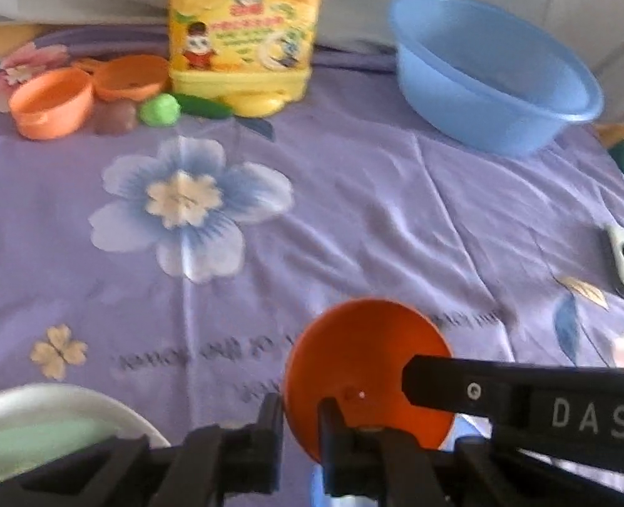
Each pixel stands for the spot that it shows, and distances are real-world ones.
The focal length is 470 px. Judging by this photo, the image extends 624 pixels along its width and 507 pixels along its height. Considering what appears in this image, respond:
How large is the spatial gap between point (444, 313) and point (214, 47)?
1.082ft

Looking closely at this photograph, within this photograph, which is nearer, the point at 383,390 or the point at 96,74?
the point at 383,390

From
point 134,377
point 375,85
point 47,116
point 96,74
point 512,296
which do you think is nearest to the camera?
point 134,377

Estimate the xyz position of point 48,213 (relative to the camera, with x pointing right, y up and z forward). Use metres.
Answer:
(-0.224, 0.039, 0.351)

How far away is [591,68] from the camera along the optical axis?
0.605 meters

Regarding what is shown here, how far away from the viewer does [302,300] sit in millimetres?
328

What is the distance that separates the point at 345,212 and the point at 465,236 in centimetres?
11.0

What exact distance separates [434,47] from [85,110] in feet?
1.481

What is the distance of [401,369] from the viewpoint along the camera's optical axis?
163mm

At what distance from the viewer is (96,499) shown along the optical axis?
64mm

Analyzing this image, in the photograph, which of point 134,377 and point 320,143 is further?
point 320,143

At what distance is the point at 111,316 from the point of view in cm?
29.8

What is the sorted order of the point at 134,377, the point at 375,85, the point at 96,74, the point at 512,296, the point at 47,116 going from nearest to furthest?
the point at 134,377 < the point at 512,296 < the point at 47,116 < the point at 96,74 < the point at 375,85

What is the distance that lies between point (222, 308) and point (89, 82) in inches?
11.66

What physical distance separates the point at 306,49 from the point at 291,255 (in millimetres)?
240

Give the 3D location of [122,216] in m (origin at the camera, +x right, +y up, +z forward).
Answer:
(-0.154, 0.033, 0.360)

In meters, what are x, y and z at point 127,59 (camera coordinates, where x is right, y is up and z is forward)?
(-0.217, 0.238, 0.495)

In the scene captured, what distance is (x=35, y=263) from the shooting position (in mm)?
318

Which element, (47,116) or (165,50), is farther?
(165,50)

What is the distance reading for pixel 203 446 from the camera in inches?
3.54

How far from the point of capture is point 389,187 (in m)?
0.424

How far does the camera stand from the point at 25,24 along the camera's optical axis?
1.531 ft

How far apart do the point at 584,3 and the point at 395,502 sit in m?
0.724
